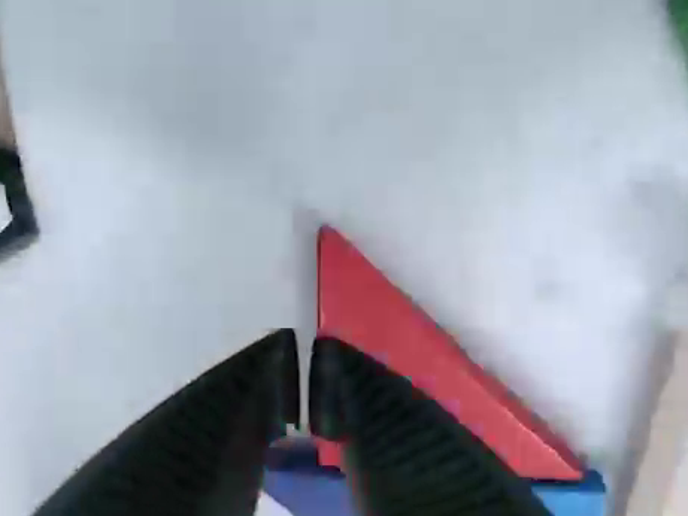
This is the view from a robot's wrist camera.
Taking depth into account, what's the distance between the surface at (2, 114) and the red triangle at pixel (423, 345)? Report lengths in centimetres.

about 9.9 cm

Between the surface at (369, 5) and the surface at (454, 363), which is further from where the shot was taken?

the surface at (454, 363)

How far do you reckon the surface at (369, 5) is from the surface at (454, 363)? Report lengths in centimetres.

about 7.9 cm

need distance the surface at (418, 422) to the surface at (58, 378)
Report lengths in centimetres.

about 11.3 cm

Checking: how far is the red triangle at pixel (423, 345) from my camera right now? Report lengths in centimetres.

about 15.0 cm

Which one is deeper in the image, the surface at (2, 114) or the surface at (106, 398)?

the surface at (106, 398)

depth from camera for the surface at (58, 378)
Report lengths in centimetres.

about 17.6 cm

